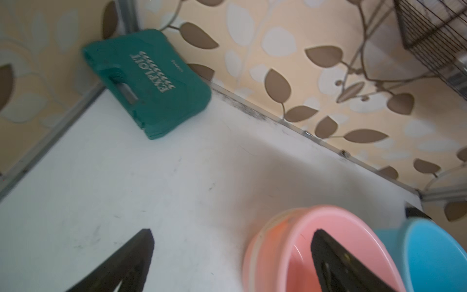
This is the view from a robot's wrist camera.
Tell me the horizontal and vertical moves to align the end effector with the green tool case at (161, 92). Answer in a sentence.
Correction is 16.3 cm to the left and 2.0 cm up.
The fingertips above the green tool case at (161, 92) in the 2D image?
No.
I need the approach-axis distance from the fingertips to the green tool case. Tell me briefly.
Something like 32.1 cm.
